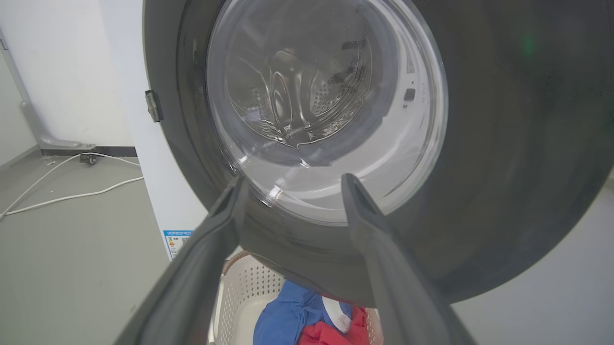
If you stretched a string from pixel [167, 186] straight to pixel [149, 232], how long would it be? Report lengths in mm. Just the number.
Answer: 349
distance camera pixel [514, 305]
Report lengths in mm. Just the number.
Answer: 607
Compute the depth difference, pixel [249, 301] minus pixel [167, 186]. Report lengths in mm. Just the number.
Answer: 73
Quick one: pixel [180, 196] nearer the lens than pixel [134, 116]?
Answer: no
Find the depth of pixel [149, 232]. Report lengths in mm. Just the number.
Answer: 710
